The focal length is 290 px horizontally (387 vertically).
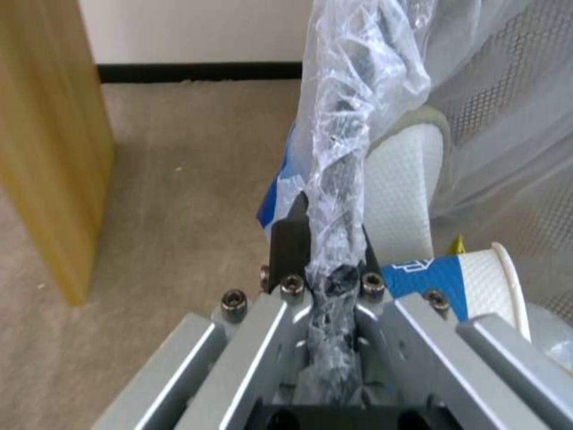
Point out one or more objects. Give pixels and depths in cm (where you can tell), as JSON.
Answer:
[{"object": "slipper", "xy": [397, 197], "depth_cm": 16.6}, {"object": "carton", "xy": [445, 279]}]

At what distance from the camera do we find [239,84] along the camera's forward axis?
100.6 centimetres

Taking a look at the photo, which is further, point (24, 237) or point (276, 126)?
point (276, 126)

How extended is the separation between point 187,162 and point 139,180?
119mm

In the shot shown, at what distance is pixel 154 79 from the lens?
950 mm

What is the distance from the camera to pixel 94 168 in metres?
0.605

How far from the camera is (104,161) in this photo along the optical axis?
67.0cm

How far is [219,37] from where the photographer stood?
92.7 cm

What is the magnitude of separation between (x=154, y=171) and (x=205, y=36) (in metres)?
0.396

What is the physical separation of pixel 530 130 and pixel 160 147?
0.778 metres

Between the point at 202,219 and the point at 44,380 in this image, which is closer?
the point at 44,380

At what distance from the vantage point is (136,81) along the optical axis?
0.940m

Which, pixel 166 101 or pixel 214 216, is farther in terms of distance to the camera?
pixel 166 101

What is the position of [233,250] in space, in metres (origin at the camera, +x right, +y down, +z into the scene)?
(-0.114, 0.056, 0.610)

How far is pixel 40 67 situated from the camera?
0.425 m

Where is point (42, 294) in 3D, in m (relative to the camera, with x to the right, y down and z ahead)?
(-0.441, 0.107, 0.517)

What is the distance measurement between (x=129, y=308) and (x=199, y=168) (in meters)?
0.319

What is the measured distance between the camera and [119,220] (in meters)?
0.630
